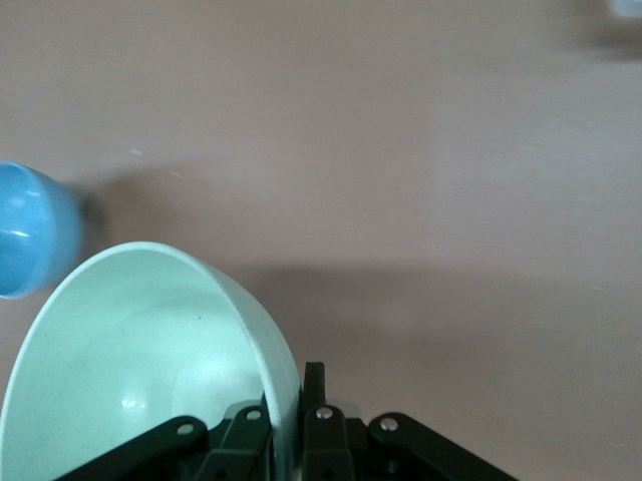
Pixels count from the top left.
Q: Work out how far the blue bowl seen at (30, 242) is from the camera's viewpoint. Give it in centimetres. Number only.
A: 40.0
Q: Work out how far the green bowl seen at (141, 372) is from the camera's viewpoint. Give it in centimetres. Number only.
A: 18.9
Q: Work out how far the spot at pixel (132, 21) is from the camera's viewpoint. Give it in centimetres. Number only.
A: 40.0
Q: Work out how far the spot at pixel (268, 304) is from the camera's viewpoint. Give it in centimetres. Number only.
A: 36.2
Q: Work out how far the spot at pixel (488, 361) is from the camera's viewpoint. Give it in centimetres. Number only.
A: 29.8
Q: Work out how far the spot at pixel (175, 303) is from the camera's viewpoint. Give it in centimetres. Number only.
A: 18.2
